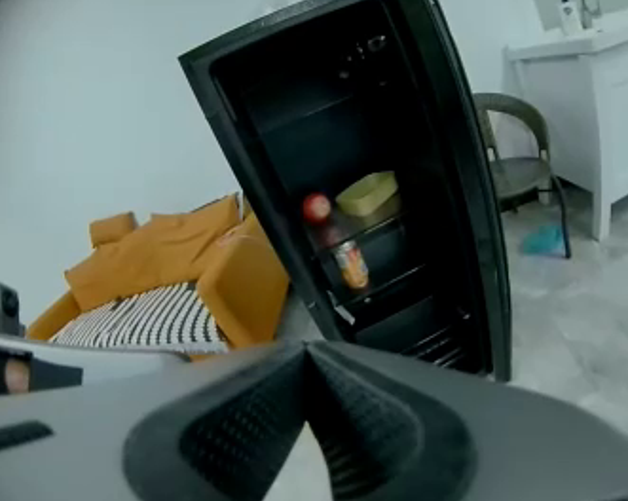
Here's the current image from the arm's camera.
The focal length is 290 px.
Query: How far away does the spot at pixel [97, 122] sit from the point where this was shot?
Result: 126.4cm.
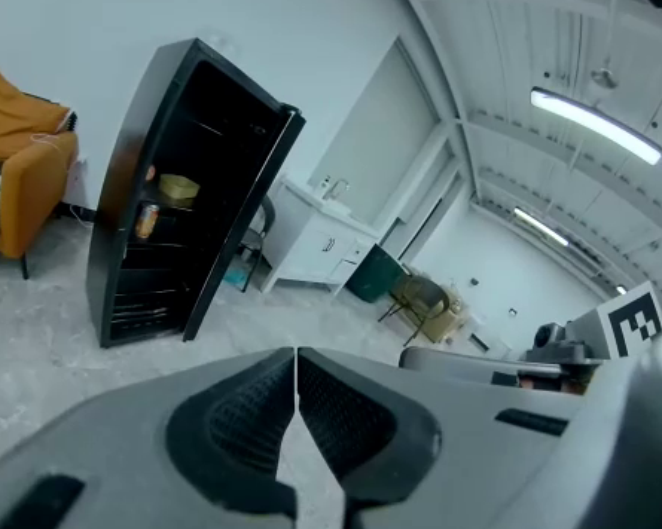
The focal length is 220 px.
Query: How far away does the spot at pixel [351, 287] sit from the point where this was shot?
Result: 284.7cm.
